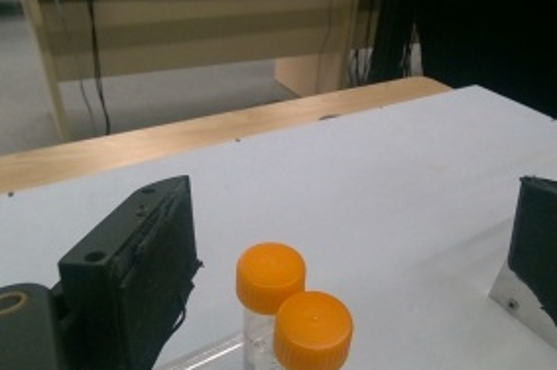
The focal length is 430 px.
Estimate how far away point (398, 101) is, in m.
0.61
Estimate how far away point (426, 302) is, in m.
0.28
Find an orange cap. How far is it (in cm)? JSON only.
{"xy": [313, 321], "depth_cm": 11.2}
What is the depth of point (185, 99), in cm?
215.9
